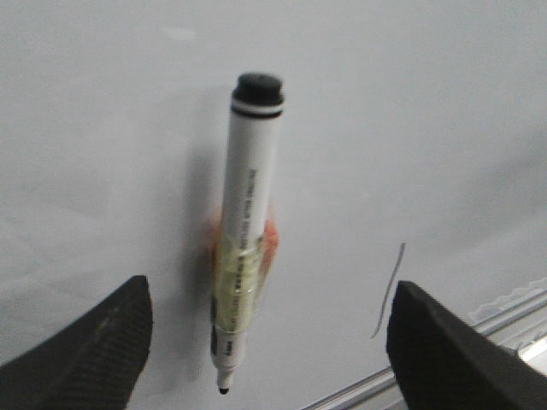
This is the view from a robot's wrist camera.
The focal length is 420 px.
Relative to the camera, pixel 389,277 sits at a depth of 25.6 cm.
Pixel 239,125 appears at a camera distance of 13.0 cm.
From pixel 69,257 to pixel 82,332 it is 6.7 cm.
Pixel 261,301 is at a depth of 20.3 cm.
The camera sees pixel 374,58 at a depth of 16.3 cm.
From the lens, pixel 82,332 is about 8.2 cm away.
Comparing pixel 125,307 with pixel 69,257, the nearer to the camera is pixel 125,307.
